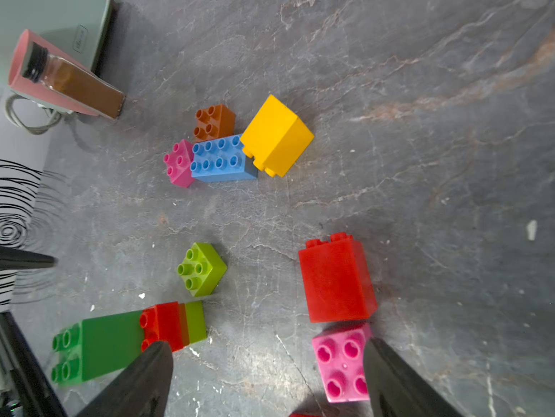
Question: If the gripper swept sideways toward the pink lego brick at column 339, row 346, which of its sides, left or right, would the gripper reach last, as seen from the camera?
(A) left
(B) right
Answer: B

Question: Which side of the blue brick at column 220, row 162 is the midpoint between the blue brick at column 220, row 162 and the pink lego brick at column 339, row 346, left or right?
(A) right
(B) left
Answer: A

Question: Is the sign of range_to(the blue brick at column 220, row 162) minus range_to(the pink lego brick at column 339, row 346) negative or positive?
(A) positive
(B) negative
Answer: A

Question: Using screen coordinates where y increases downward, is the dy needed to move a cursor from the pink lego brick at column 339, row 346 to the yellow brick at column 277, row 136 positive or negative?
(A) negative
(B) positive
Answer: A

Question: To open up the sideways distance to the blue brick at column 220, row 162, should the arm shift right or left as seen by the wrist camera?
(A) left
(B) right
Answer: B

